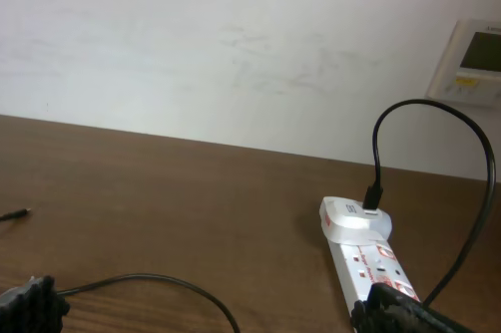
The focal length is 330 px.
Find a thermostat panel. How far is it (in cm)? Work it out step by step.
Position in the image: (486, 60)
Opposite edges: (481, 105), (486, 21)
Span in the image = √((486 − 481)² + (105 − 21)²) = 84 px
Real span ≈ 13.5 cm
Distance = focal length × real span / span in the image = 330 × 13.5 / 84 = 53.0 cm
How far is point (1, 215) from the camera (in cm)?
37.5
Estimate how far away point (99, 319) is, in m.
0.27
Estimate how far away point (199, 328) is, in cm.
27.6
